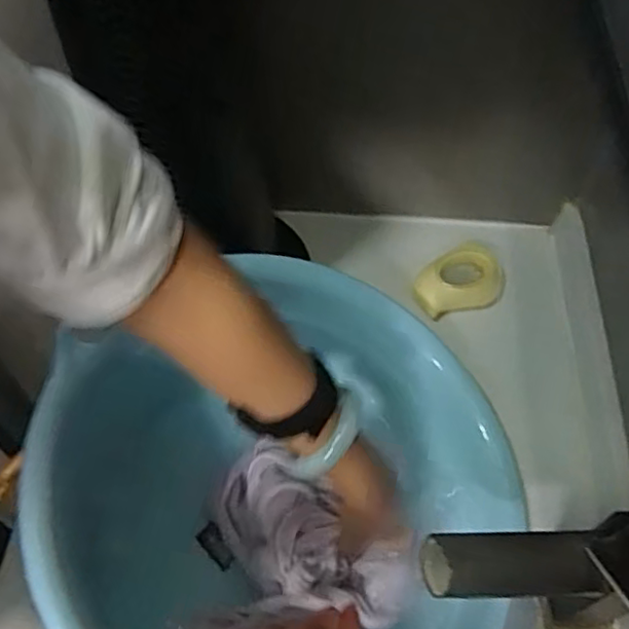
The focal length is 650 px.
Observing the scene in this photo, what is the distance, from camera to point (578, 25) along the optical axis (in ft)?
1.565

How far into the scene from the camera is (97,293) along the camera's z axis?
277 millimetres

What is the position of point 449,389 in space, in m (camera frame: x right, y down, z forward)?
(0.121, 0.067, 0.572)

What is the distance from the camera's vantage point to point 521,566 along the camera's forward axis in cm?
39.7

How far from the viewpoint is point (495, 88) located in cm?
55.4

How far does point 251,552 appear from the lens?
531 millimetres

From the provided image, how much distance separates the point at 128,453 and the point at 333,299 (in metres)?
0.217

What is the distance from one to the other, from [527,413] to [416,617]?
216 mm

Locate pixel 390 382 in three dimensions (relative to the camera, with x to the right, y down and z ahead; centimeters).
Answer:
(7.0, 6.3, 59.2)

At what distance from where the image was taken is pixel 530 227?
2.357 feet

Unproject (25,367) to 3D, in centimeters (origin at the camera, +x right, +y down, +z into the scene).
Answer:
(-49.0, 9.1, 111.8)

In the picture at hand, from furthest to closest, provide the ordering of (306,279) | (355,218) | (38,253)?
(355,218)
(306,279)
(38,253)

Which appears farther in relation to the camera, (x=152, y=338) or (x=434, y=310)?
(x=434, y=310)

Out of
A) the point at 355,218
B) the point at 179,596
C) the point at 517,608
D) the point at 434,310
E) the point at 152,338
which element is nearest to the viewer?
the point at 152,338

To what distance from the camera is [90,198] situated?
25.5 cm

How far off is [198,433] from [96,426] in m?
0.083

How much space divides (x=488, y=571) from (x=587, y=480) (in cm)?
18.1

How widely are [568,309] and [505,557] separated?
29.7 cm

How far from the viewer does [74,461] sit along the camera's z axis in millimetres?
512

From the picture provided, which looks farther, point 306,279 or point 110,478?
point 306,279

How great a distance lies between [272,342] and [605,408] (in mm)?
345

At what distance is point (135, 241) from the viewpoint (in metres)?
0.271

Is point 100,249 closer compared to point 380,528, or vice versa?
point 100,249
